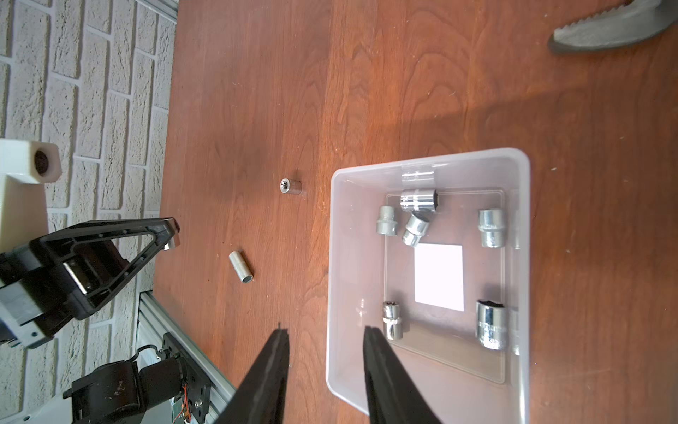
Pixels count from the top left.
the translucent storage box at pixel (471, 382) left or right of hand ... Right
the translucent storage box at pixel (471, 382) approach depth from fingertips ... 0.038 meters
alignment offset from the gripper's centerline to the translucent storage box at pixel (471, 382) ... 0.103 meters right, then 0.092 meters down
